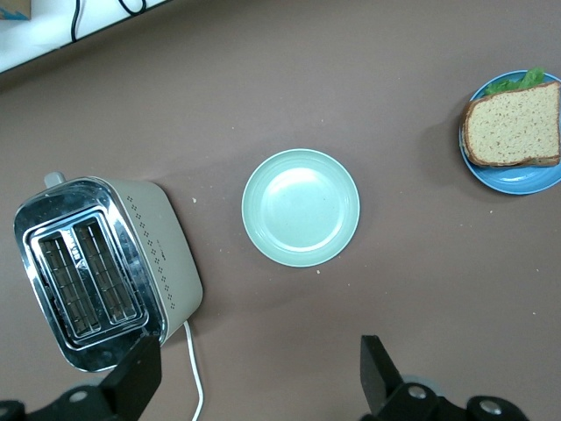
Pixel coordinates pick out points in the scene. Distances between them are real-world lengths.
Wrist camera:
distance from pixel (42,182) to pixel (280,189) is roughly 442 millimeters
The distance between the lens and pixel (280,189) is 587 millimeters.
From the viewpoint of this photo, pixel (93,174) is 616 millimeters away.
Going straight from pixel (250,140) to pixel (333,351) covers 401 millimeters.
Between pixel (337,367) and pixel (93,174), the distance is 565 millimeters.
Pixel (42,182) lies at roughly 623 millimeters from the camera.
